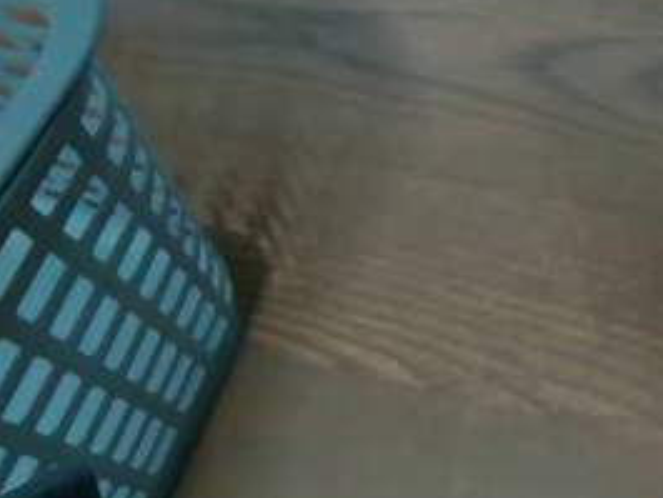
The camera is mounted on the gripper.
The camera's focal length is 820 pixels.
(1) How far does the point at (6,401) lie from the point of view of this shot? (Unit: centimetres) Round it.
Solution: 34 centimetres
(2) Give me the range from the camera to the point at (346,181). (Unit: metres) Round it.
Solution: 0.58 metres
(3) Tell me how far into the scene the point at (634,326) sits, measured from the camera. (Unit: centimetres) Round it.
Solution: 47 centimetres
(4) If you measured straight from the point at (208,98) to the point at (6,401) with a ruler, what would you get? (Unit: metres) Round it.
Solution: 0.36 metres
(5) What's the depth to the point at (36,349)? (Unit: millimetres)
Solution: 349 millimetres
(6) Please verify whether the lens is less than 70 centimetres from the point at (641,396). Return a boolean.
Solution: True
